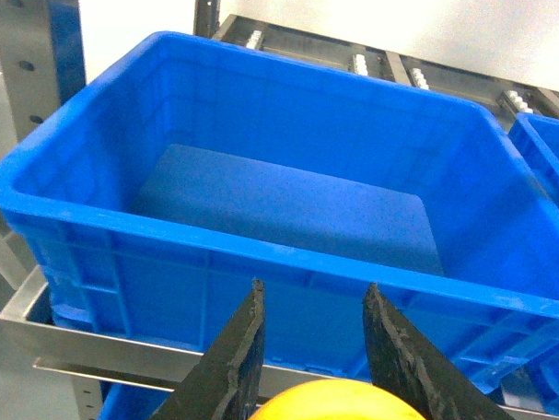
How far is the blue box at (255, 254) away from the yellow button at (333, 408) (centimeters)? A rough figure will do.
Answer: about 15 cm
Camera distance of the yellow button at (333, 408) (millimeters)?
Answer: about 64 mm
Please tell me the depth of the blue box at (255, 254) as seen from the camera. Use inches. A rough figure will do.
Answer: about 8 in
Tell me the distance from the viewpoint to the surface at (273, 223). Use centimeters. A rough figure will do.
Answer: about 47 cm
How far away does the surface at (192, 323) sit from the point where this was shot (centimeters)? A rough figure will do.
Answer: about 29 cm
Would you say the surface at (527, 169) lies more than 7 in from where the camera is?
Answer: yes
